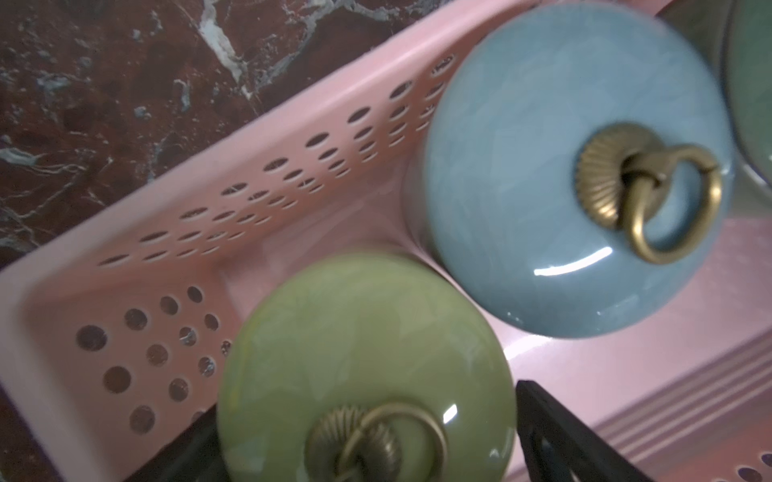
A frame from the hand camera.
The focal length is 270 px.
Where does the yellow-green canister at [360, 333] sit relative to the end effector, in its frame, along all three axes? Answer: 0.006 m to the left / 0.041 m up / 0.015 m back.
